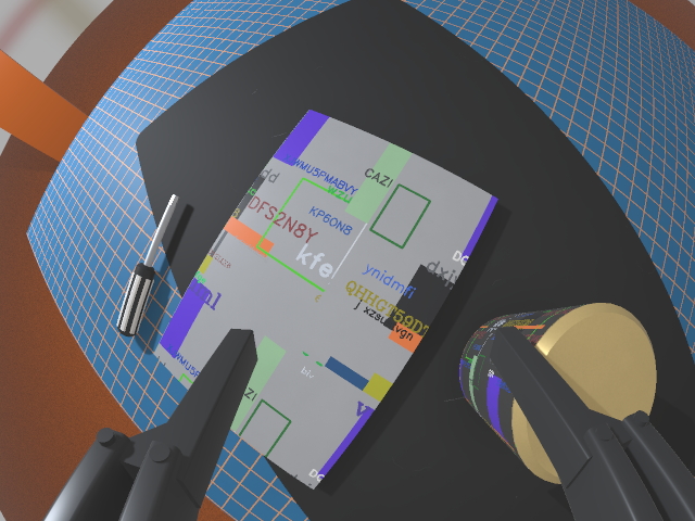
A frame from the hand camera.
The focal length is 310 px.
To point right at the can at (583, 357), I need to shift seven centimetres to the right and zero centimetres down.
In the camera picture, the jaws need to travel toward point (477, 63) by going up.
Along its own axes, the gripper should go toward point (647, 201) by twenty-six centimetres to the right and five centimetres up.
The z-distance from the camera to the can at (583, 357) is eight centimetres.
